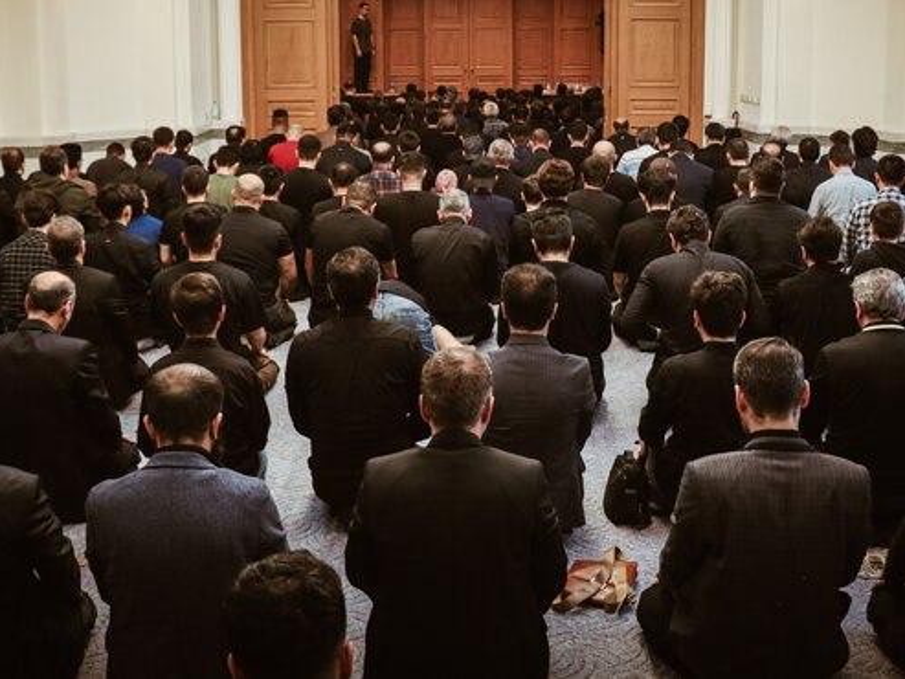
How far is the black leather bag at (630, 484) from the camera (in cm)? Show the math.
Opposite edges: (625, 449), (631, 528)
True span ≈ 32.2 cm
Span in the image = √((631 − 625)² + (528 − 449)²) = 79 px
Focal length ≈ 1230 px
Distance from the camera = focal length × true span / span in the image = 1230 × 32.2 / 79 = 501.3 cm
